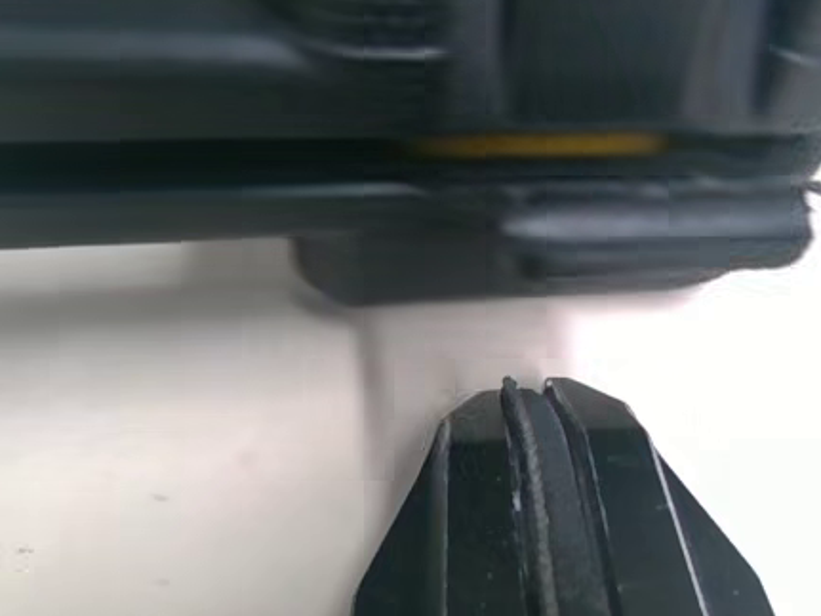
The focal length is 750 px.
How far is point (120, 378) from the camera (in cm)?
9.5
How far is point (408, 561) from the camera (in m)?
0.064
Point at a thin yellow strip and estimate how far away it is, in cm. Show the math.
Position in the image: (532, 143)
Endpoints: (416, 148), (665, 143)
Size in pixels = sqrt((665 - 416)**2 + (148 - 143)**2) = 249 px
Actual size ~ 2.4 cm
Distance from the camera = focal length * actual size / size in pixels = 750 * 2.4 / 249 = 7.2 cm
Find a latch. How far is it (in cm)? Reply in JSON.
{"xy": [646, 224], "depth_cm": 7.5}
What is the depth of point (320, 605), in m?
0.085
